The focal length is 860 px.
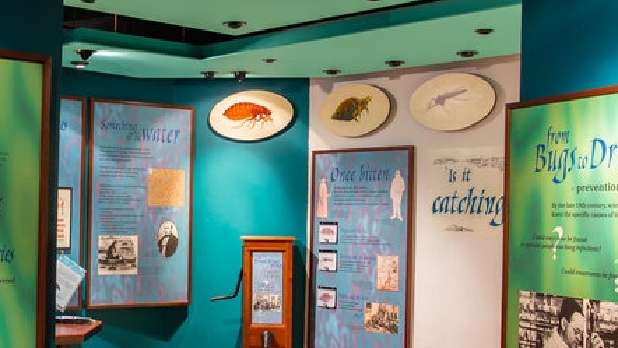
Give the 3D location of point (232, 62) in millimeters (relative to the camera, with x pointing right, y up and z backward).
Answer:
(-533, 766, -6028)

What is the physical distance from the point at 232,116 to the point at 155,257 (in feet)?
4.09

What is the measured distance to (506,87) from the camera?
5.86 metres

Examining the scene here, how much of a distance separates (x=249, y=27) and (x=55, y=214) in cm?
275

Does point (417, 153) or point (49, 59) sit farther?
point (417, 153)

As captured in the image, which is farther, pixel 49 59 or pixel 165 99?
pixel 165 99

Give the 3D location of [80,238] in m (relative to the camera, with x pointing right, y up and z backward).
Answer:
(-1.66, -0.46, -6.11)

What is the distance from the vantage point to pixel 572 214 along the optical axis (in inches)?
136

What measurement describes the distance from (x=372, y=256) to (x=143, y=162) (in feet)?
5.99

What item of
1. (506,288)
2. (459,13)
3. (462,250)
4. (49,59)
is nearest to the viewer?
(49,59)

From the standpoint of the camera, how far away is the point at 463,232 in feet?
19.4

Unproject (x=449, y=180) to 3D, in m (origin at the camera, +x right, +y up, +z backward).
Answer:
(0.91, -0.06, -6.04)

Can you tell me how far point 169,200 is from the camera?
6579 mm

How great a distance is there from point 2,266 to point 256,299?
386 centimetres

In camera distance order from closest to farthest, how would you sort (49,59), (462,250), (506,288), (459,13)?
(49,59), (506,288), (459,13), (462,250)

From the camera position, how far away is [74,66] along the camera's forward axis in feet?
19.6

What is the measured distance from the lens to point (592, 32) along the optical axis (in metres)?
3.48

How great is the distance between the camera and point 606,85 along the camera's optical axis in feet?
11.2

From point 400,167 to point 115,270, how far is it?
2179mm

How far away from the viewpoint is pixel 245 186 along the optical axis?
22.1 feet

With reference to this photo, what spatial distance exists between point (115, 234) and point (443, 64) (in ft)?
8.47

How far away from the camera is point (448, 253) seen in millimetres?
5997

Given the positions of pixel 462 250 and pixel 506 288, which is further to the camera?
pixel 462 250
